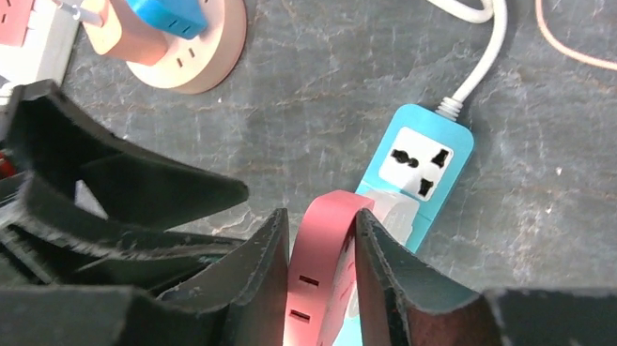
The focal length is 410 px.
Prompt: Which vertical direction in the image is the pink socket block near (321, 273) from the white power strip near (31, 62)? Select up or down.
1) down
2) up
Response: 1)

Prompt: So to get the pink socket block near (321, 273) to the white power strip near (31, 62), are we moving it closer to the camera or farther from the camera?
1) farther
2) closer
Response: 1)

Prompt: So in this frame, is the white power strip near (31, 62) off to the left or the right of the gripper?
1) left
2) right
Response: 1)

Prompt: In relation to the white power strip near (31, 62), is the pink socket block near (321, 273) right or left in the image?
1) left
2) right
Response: 2)

